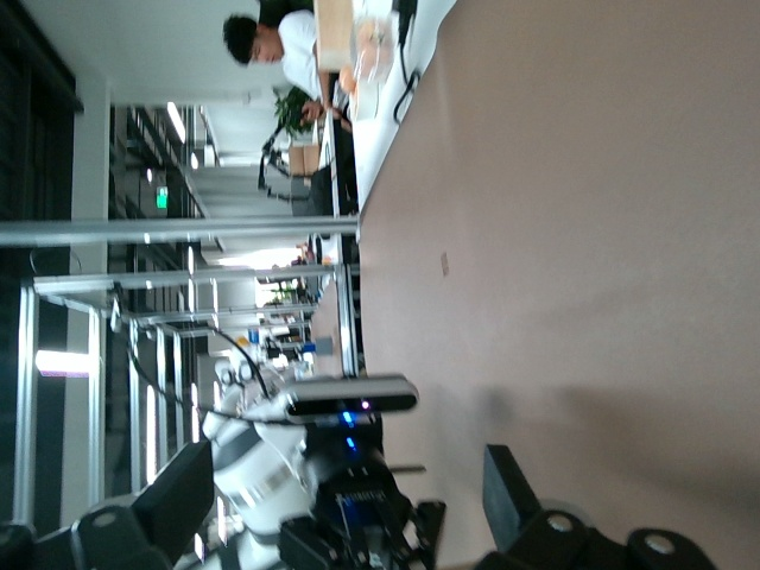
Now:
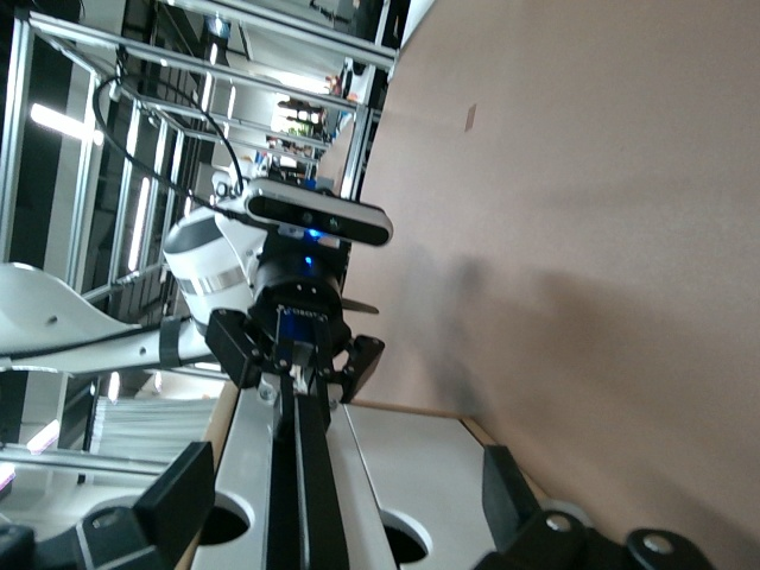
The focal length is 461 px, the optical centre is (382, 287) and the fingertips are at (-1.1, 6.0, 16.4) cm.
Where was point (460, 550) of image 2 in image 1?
out of view
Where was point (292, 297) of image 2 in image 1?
[346, 484]
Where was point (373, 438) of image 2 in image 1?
out of view
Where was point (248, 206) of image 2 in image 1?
[288, 412]
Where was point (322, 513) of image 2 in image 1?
out of view
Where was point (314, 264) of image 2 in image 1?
[356, 445]
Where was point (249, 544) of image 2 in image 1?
out of view
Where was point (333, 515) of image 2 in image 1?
out of view
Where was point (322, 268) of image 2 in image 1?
[364, 446]
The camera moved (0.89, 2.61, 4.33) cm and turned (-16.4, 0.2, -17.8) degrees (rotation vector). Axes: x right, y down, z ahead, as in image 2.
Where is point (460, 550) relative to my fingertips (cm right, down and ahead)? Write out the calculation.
In image 1: out of view, so can't triangulate
Estimated depth ≈ 20.1 cm
Right of the camera = (x - centre x) · depth / focal length = (460 - 382) · 20.1 / 461 = 3.4 cm
Down from the camera = (y - centre y) · depth / focal length = (550 - 287) · 20.1 / 461 = 11.5 cm
From the fingertips = (right, down, depth) - fingertips = (3.4, 11.5, 20.1) - (-1.1, 6.0, 16.4) = (4.5, 5.5, 3.7) cm
Between the fingers? no
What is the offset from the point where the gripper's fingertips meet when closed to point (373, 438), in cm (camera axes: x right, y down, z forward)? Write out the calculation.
In image 1: out of view, so can't triangulate
Estimated depth ≈ 30.3 cm
Right of the camera = (x - centre x) · depth / focal length = (373 - 382) · 30.3 / 461 = -0.6 cm
Down from the camera = (y - centre y) · depth / focal length = (438 - 287) · 30.3 / 461 = 9.9 cm
From the fingertips = (right, down, depth) - fingertips = (-0.6, 9.9, 30.3) - (-1.1, 6.0, 16.4) = (0.5, 3.9, 13.9) cm
Between the fingers? no
